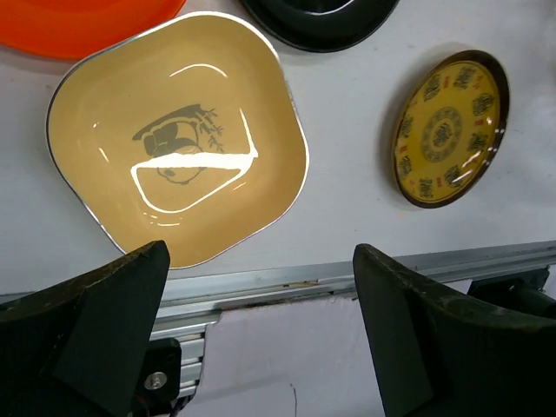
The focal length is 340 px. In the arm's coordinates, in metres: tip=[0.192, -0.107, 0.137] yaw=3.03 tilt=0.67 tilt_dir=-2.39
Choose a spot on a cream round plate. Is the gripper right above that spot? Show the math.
Cream round plate: pixel (176, 139)
Where the gripper would land: (189, 177)
Gap right in the picture ≈ -0.006 m
Gap up in the picture ≈ 0.028 m
Picture right, in the arm's axes = (cos(yaw), sin(yaw)) = (cos(3.03), sin(3.03)) = (-0.994, 0.111)
Picture up, in the arm's axes = (-sin(yaw), cos(yaw)) = (-0.111, -0.994)
Move = gap right × picture right + gap up × picture up = -0.006 × (-0.994, 0.111) + 0.028 × (-0.111, -0.994) = (0.003, -0.028) m
Goal = tip + move = (0.192, -0.107) + (0.003, -0.028) = (0.195, -0.135) m
Length of the move = √(0.003² + (-0.028)²) = 0.028 m
Lined up (within 0.02 m)? 0.028 ≥ 0.02, so no
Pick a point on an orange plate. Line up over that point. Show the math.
Orange plate: pixel (66, 29)
Where the gripper would land: (189, 177)
Gap right in the picture ≈ -0.060 m
Gap up in the picture ≈ 0.094 m
Picture right, in the arm's axes = (cos(yaw), sin(yaw)) = (cos(3.03), sin(3.03)) = (-0.994, 0.111)
Picture up, in the arm's axes = (-sin(yaw), cos(yaw)) = (-0.111, -0.994)
Move = gap right × picture right + gap up × picture up = -0.060 × (-0.994, 0.111) + 0.094 × (-0.111, -0.994) = (0.049, -0.100) m
Goal = tip + move = (0.192, -0.107) + (0.049, -0.100) = (0.241, -0.207) m
Length of the move = √(0.049² + (-0.100)²) = 0.111 m
Lined up before the move (within 0.02 m)? 0.111 ≥ 0.02, so no
